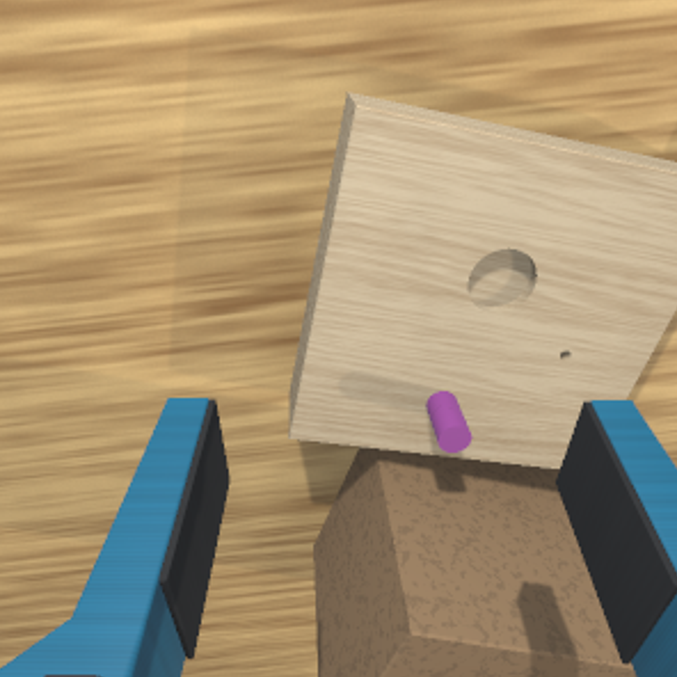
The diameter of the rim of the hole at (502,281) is 2.3cm.
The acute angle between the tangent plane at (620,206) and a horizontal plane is 0 degrees.
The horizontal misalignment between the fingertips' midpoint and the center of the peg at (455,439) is 6.1cm.
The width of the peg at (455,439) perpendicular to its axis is 1.1cm.
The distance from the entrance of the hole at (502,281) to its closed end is 0.5cm.
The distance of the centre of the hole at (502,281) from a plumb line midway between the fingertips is 4.8cm.
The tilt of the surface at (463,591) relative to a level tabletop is 90 degrees.
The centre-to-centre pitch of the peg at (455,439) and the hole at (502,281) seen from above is 5.0cm.
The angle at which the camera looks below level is 60 degrees.
